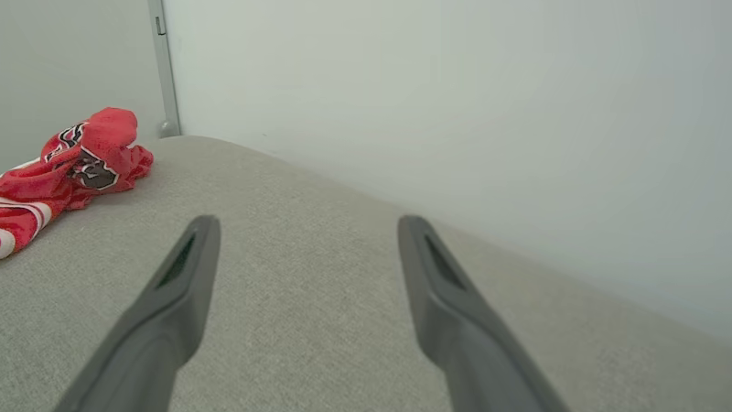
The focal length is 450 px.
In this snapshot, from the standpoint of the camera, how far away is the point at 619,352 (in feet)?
1.16

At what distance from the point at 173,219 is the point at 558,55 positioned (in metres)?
0.46

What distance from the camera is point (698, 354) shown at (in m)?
0.37

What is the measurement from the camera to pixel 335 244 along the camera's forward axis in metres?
0.42

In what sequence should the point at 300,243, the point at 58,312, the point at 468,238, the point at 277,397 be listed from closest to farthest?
the point at 277,397 → the point at 58,312 → the point at 300,243 → the point at 468,238

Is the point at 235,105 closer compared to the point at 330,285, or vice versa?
the point at 330,285

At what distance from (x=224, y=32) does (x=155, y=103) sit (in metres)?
0.26

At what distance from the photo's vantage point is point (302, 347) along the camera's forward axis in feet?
1.01

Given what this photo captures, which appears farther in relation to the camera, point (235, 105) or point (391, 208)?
point (235, 105)

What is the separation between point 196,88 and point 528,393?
97.4 cm

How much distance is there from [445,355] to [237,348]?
0.826ft

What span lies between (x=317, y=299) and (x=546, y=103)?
14.78 inches

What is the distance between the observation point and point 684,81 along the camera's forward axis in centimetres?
47.7

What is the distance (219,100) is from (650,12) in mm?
715

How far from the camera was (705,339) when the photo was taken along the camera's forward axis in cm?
39.0

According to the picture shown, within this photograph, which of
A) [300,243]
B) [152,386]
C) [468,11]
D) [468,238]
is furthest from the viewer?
[468,11]

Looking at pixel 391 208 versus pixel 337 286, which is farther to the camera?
pixel 391 208

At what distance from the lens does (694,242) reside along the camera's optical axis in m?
0.52

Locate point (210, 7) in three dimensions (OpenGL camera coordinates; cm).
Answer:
(-29.0, 37.3, -80.1)

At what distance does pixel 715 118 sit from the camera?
1.557 feet

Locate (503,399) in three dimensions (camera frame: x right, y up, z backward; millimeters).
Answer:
(19, -28, -67)

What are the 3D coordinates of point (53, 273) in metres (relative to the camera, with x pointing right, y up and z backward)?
(-0.264, -0.057, -0.344)

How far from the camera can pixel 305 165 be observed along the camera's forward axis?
2.671ft
